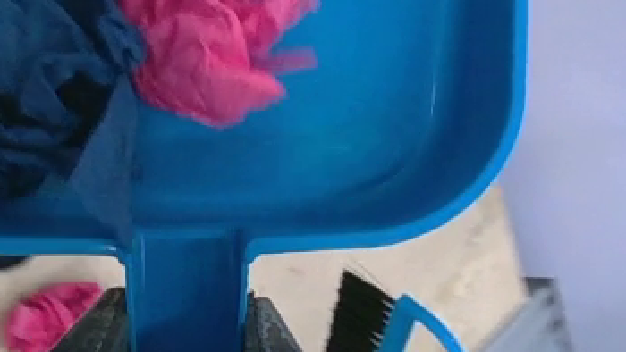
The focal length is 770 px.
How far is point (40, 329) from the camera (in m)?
0.436
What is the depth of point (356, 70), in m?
0.145
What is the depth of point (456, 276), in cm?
72.2
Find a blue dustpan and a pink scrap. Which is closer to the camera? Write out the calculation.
Blue dustpan: pixel (353, 167), depth ≈ 14.6 cm
Pink scrap: pixel (58, 306), depth ≈ 44.1 cm
Comparison: 14.6 < 44.1
Answer: blue dustpan
